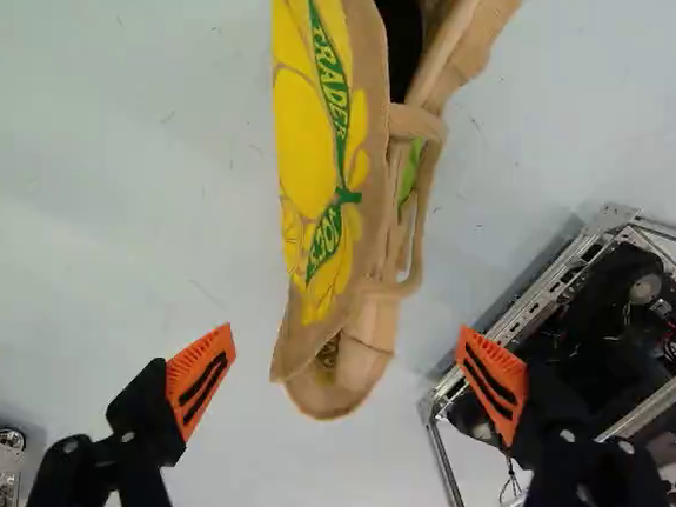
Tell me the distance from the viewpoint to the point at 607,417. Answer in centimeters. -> Maybe 37.4 centimeters.
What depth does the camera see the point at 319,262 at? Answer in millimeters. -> Looks like 369 millimeters.
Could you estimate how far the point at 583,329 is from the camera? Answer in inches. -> That's 18.4 inches.
